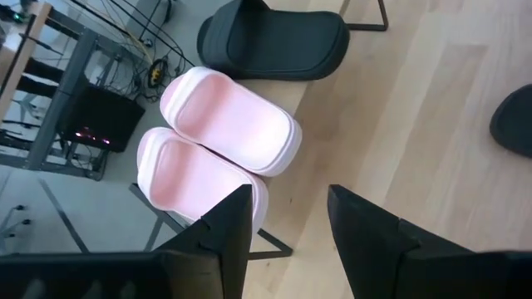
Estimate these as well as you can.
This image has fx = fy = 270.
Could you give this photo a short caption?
Pink and black slides on a wooden table beneath a robot gripper.
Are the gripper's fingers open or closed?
The gripper's fingers are open, with a gap between them.
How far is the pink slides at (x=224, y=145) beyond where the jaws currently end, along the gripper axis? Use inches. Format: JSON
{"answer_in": 8.3}
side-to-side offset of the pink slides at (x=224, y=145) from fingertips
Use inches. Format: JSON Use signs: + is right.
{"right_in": -2.5}
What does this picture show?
A black two-fingered gripper hovers over a light wooden surface with a pair of pink slides, some black footwear and thin black metal stands, while cables and equipment sit on the floor beyond.
